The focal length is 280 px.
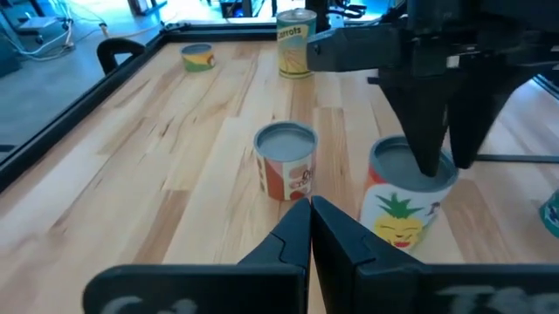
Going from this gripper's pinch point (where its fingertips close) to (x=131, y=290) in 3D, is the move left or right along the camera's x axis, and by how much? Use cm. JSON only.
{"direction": "left", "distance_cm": 3.0}

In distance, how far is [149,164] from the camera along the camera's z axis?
1.150ft

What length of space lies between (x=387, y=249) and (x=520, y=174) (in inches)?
13.58

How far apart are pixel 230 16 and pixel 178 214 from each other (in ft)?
8.012

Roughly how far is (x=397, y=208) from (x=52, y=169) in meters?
0.399

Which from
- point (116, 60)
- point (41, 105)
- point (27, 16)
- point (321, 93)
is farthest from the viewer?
point (27, 16)

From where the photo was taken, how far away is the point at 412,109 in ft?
0.548

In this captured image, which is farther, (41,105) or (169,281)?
(41,105)

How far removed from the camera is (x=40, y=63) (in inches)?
112.66

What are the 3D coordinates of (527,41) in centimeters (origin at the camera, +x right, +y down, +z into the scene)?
(14.2, -6.9, 16.3)

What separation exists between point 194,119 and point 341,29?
32.6cm

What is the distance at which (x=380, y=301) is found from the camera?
47 millimetres

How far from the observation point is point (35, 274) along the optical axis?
0.247 metres

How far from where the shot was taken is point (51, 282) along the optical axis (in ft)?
0.791

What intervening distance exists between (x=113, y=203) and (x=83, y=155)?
0.376 feet

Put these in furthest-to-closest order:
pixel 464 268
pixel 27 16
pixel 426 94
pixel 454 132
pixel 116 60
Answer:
pixel 27 16, pixel 116 60, pixel 454 132, pixel 426 94, pixel 464 268

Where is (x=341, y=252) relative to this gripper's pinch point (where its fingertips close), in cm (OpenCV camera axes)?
(0.4, 0.3, -4.3)

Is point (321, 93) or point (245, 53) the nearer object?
point (321, 93)

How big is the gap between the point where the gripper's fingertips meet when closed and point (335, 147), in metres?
0.258

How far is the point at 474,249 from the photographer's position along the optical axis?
247mm

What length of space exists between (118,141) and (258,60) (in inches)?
12.33

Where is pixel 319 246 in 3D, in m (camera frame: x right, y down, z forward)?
(0.011, 0.026, 0.086)

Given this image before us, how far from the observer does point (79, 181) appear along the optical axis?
33.3cm

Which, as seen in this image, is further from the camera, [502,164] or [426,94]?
[502,164]

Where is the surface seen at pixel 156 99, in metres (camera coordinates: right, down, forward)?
(-0.210, -0.101, 0.472)

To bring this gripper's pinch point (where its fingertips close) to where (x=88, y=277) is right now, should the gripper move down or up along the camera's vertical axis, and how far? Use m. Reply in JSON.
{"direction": "down", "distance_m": 0.083}

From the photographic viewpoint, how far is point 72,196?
1.033 feet
